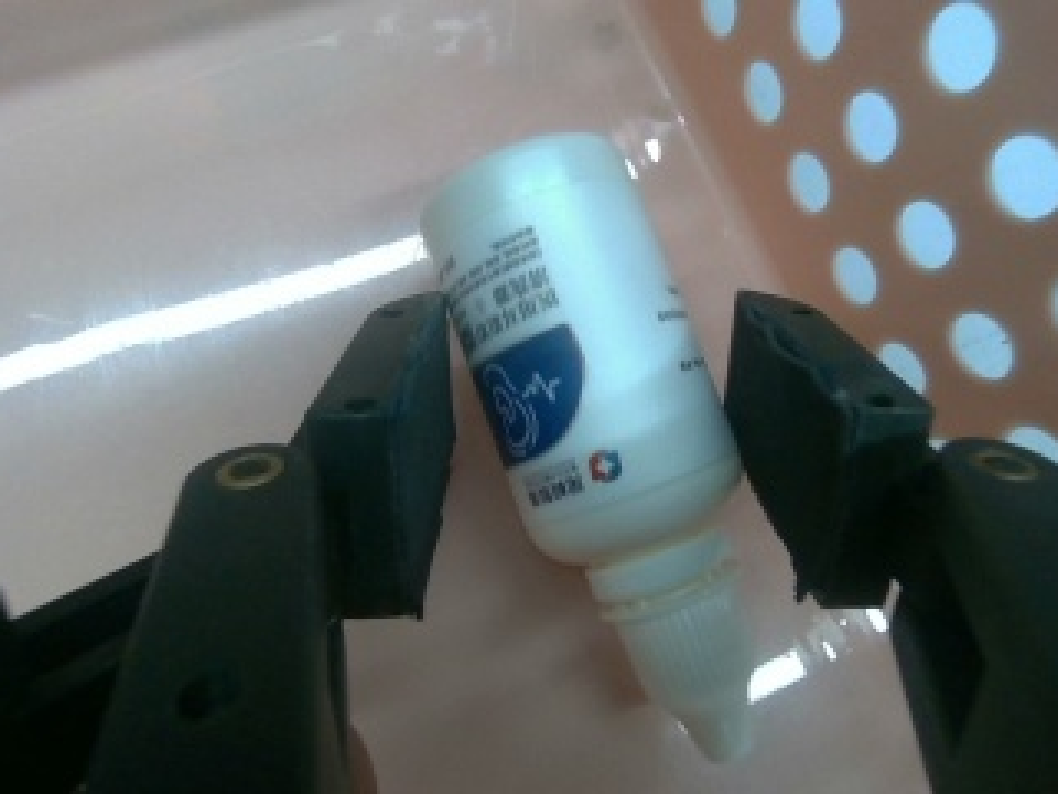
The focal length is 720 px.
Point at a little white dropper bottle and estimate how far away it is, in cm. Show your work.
Position in the image: (580, 415)
Edge pixels: (507, 146), (728, 755)
Span in the image = √((728 - 507)² + (755 - 146)²) = 648 px
True span ≈ 8.1 cm
Distance from the camera = focal length · true span / span in the image = 720 · 8.1 / 648 = 9.0 cm
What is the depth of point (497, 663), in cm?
11.1
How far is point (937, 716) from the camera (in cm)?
6.5
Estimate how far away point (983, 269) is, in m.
0.082
